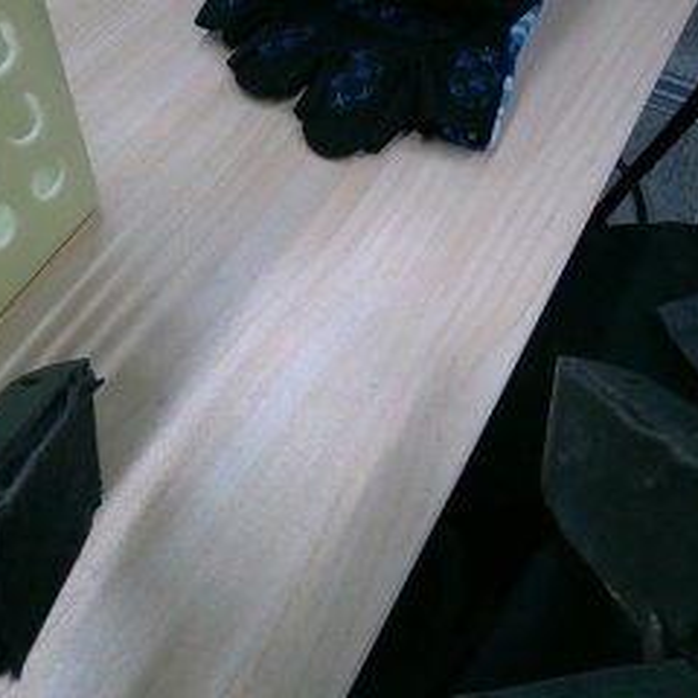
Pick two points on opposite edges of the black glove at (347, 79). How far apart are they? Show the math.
Real size ≈ 7.2 cm
Edges: (237, 79), (513, 79)
Size in the image = 513 - 237 = 276 px
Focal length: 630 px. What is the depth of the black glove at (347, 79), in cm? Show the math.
Depth = focal length * real size / size in the image = 630 * 7.2 / 276 = 16.4 cm
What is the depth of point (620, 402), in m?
0.073
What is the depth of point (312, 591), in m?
0.112
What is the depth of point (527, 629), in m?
0.201
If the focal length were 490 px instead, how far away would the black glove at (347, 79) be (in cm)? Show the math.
Depth = focal length * real size / size in the image = 490 * 7.2 / 276 = 12.8 cm
